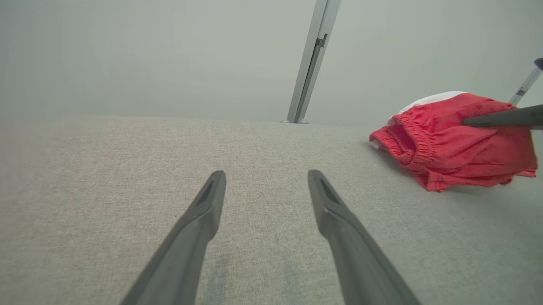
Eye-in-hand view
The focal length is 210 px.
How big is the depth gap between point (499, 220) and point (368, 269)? About 17.4 cm
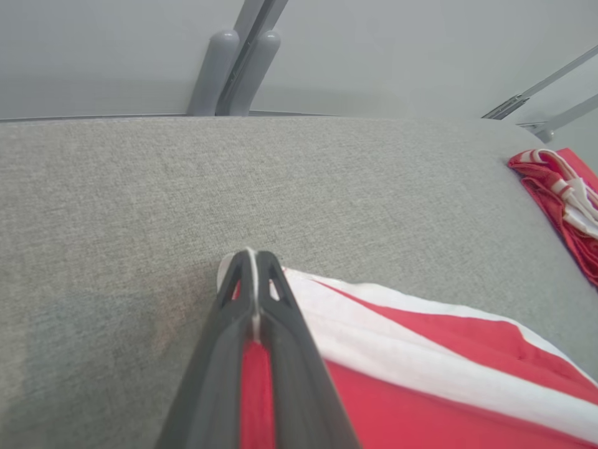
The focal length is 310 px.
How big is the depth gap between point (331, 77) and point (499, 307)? About 31.6 cm
